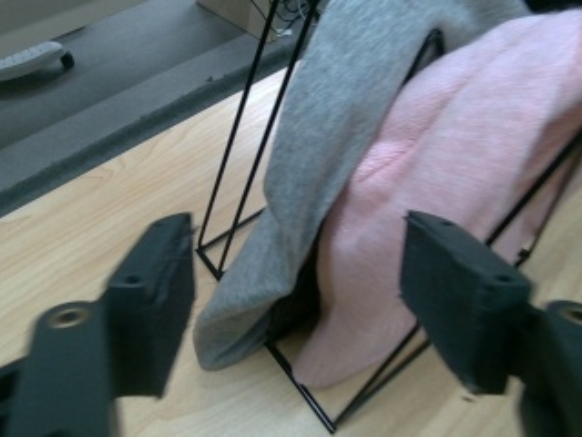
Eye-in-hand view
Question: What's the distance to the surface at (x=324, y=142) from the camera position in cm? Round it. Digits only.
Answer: 14

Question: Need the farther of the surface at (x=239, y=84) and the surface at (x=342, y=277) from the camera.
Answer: surface at (x=239, y=84)

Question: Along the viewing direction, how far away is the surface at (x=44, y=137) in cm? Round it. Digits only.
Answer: 128

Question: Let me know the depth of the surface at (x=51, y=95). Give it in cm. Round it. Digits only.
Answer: 143

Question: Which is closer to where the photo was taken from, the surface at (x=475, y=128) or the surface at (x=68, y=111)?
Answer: surface at (x=475, y=128)

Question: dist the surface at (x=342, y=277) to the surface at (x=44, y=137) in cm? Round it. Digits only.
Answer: 145

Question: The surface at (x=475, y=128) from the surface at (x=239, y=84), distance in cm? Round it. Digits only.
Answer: 141

